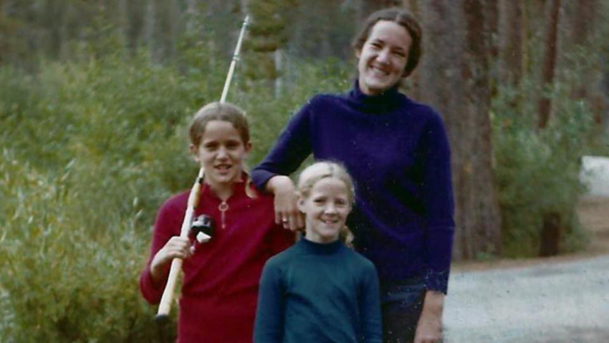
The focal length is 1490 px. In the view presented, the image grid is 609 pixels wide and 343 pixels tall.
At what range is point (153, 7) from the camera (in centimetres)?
5275

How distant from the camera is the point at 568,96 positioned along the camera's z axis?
736 inches

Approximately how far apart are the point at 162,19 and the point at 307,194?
4810 cm

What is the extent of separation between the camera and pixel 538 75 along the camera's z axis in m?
23.8

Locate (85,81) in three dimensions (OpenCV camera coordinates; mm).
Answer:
(-2732, -1119, 18594)

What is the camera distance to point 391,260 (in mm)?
4543

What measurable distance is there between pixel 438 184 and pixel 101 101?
12.8 m

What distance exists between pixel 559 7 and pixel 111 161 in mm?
12171

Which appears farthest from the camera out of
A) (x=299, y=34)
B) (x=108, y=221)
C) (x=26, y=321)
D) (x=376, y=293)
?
(x=299, y=34)

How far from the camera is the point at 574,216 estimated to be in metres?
17.8

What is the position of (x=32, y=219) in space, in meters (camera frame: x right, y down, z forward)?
(-1.78, 0.31, 9.76)

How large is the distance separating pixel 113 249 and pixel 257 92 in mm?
6513

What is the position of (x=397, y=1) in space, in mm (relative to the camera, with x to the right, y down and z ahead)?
(978, -1785, 15695)

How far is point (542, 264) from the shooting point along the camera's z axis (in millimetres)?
15500

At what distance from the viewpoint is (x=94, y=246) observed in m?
9.41

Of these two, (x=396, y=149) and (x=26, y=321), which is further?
(x=26, y=321)

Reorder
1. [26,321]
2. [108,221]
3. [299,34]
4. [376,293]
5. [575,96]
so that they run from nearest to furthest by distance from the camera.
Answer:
[376,293]
[26,321]
[108,221]
[575,96]
[299,34]

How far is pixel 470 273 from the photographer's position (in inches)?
568

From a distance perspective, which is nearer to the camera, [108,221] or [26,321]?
[26,321]

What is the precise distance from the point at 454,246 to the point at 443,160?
10998 mm

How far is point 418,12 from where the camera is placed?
14633 millimetres

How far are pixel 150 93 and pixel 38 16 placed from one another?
43377 millimetres

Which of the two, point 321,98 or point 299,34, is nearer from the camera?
point 321,98
